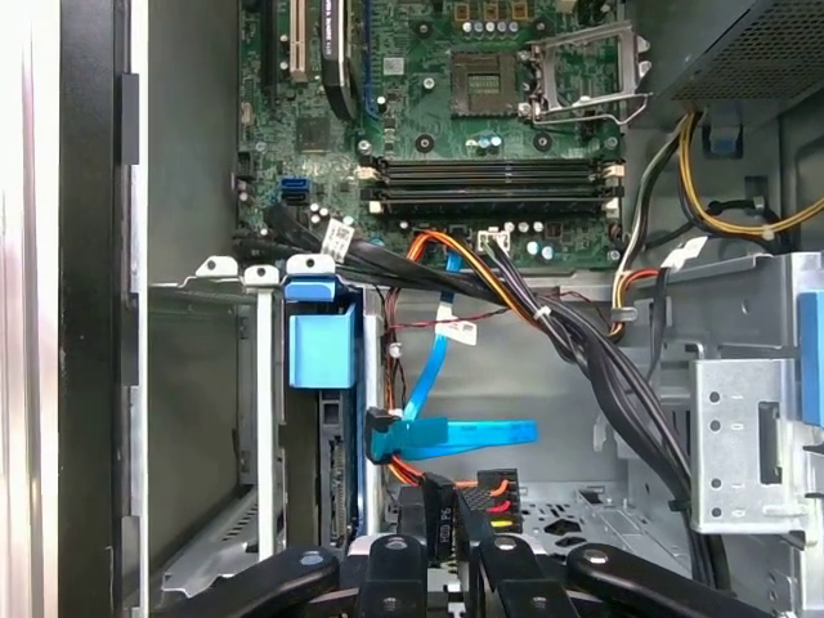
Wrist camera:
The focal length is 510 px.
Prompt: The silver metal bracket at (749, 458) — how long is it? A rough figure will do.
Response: It measures roughly 0.06m.

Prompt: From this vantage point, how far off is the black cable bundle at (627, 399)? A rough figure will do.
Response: 0.22m from the camera.

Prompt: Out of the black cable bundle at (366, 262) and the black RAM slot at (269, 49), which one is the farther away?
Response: The black RAM slot is deeper.

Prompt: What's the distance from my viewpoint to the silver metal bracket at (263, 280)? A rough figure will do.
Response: The camera is 0.18m from the silver metal bracket at (263, 280).

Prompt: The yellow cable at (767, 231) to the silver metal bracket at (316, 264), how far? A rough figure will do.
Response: Approximately 0.25m.

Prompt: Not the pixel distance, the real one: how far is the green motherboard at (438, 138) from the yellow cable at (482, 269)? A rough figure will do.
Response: That's roughly 0.11m.

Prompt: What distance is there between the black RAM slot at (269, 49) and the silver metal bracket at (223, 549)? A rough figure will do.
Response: roughly 0.29m

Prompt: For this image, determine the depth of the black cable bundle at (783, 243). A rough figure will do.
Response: 0.28m or so.

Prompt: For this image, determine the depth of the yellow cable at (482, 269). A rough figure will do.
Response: The camera is 0.27m from the yellow cable at (482, 269).

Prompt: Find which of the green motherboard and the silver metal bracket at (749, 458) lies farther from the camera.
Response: The green motherboard lies farther out.

